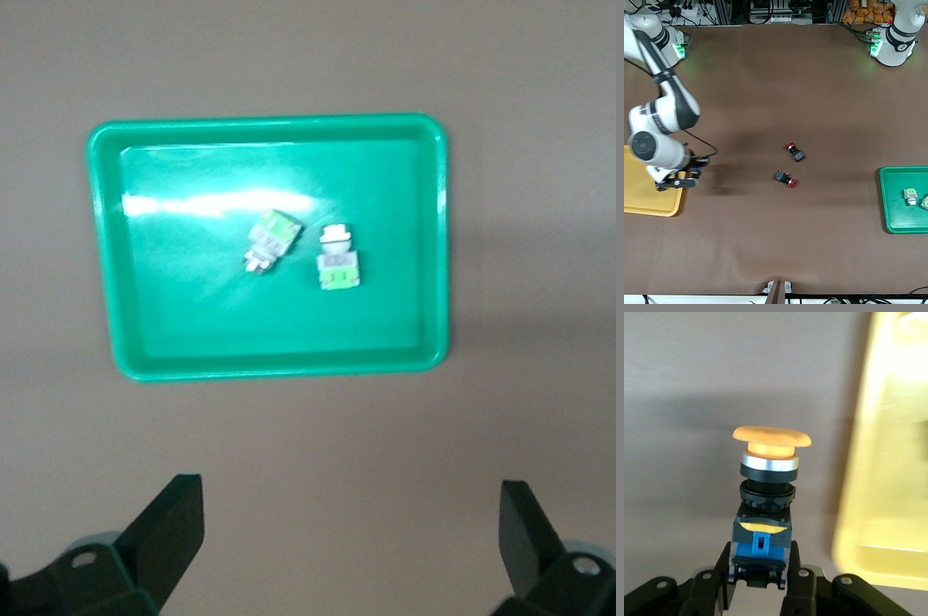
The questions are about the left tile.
width check, the green tray at pixel (270, 131) vs 10 cm: is it wider
Answer:
yes
depth from camera for the green tray at pixel (270, 131)
Answer:
approximately 47.5 cm
